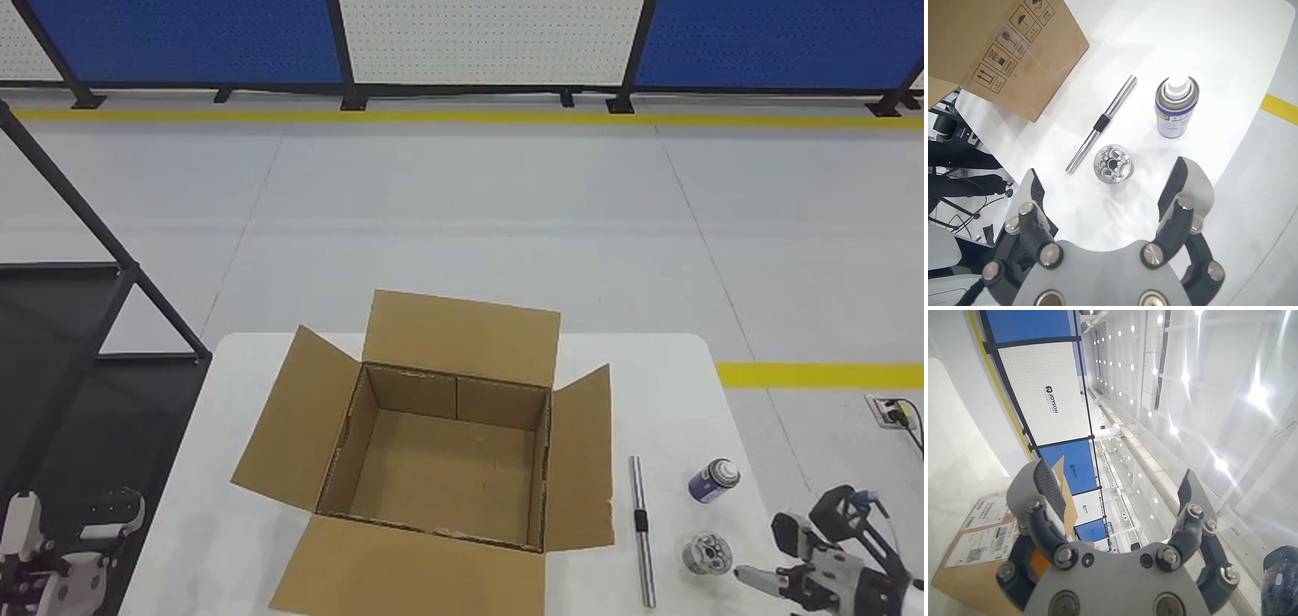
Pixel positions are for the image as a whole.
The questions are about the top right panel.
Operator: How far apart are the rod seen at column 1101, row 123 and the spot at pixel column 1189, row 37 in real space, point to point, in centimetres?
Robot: 24.0 cm.
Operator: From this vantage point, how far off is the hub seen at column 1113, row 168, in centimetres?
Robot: 20.4 cm.
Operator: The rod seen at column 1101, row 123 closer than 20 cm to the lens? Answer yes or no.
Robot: No.
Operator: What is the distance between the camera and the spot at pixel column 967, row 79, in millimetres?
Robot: 209 mm.
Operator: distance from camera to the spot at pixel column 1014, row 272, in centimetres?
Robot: 6.5 cm.
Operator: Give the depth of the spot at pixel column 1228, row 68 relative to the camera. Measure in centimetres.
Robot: 21.7 cm.
